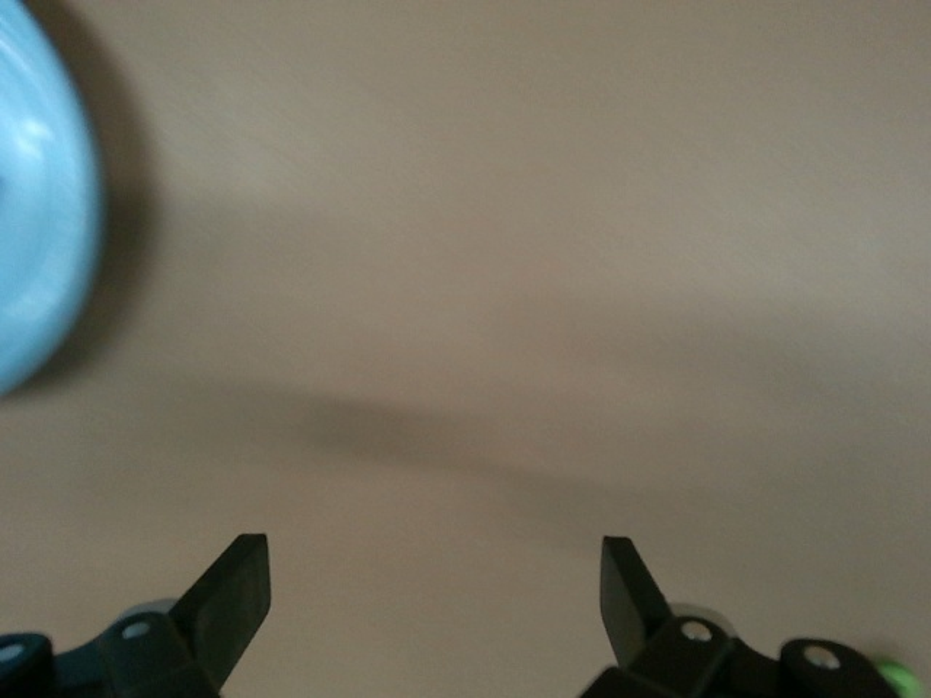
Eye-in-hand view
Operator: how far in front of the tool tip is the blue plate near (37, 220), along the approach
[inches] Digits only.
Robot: 3.2
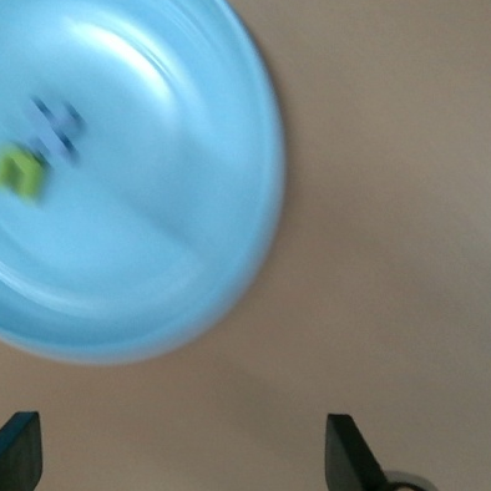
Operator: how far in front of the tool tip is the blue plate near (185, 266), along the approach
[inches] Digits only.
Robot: 3.1
